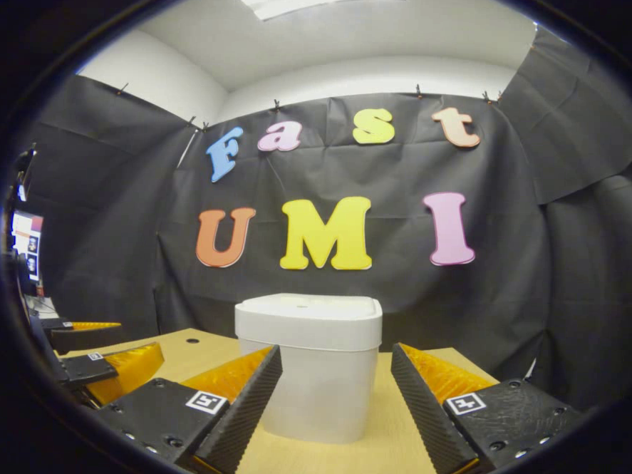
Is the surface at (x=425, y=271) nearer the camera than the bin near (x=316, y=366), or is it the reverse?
the bin near (x=316, y=366)
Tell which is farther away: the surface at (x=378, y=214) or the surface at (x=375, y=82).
the surface at (x=375, y=82)
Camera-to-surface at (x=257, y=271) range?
34.8 inches
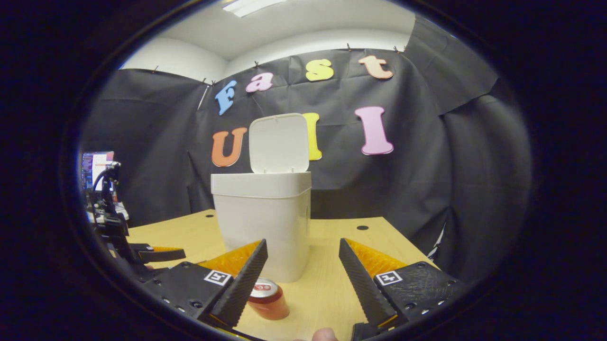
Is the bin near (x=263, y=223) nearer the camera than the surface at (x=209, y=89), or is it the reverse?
the bin near (x=263, y=223)
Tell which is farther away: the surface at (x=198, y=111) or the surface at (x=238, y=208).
the surface at (x=198, y=111)
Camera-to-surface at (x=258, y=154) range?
17.7 inches
